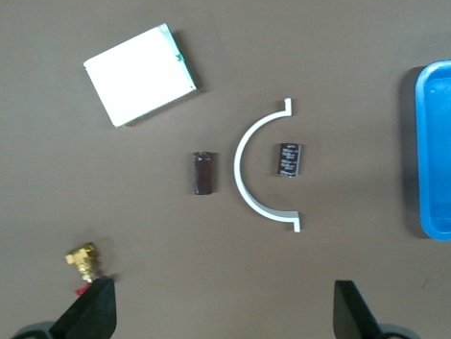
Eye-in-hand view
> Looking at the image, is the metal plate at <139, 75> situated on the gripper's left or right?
left
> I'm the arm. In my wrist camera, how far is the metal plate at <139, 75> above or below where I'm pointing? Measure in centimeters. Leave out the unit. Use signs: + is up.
+14.8
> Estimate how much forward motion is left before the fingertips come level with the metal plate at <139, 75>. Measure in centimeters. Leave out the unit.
36.8
